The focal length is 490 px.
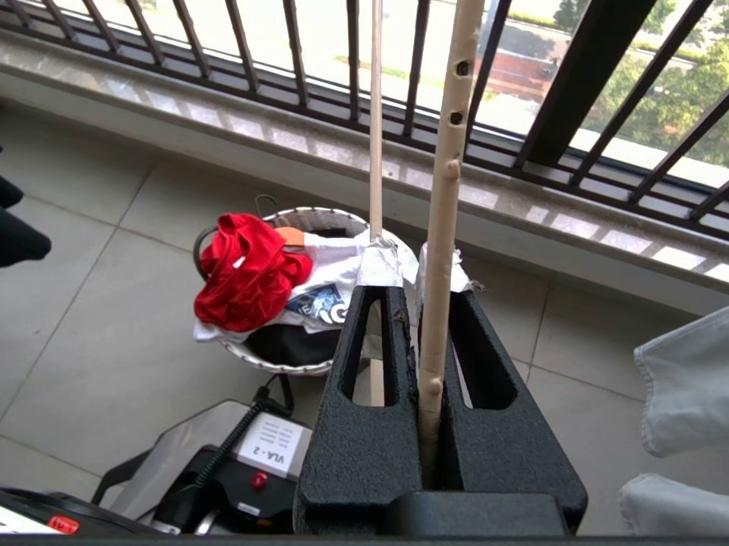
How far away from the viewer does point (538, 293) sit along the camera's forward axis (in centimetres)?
129.7

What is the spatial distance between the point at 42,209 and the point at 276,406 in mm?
985

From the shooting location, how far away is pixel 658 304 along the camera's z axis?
1.221 meters

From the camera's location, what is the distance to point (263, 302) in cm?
90.7

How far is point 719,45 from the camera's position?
28.74 inches

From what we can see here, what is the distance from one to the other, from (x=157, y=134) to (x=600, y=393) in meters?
1.340

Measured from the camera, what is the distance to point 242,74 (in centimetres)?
117.7

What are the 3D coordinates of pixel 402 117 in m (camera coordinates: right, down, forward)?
(0.087, -0.351, 1.117)

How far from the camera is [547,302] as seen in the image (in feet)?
4.227

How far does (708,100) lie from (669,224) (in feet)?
1.035

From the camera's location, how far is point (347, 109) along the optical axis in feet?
3.729

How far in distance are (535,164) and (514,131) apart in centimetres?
8.5

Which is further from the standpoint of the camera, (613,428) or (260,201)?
(260,201)

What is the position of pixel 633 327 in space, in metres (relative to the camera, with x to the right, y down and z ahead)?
(0.690, 0.139, 1.254)

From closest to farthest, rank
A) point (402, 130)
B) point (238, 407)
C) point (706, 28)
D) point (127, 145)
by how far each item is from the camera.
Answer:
point (706, 28) < point (238, 407) < point (402, 130) < point (127, 145)

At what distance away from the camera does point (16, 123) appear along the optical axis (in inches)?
60.85

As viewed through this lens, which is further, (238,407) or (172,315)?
(172,315)

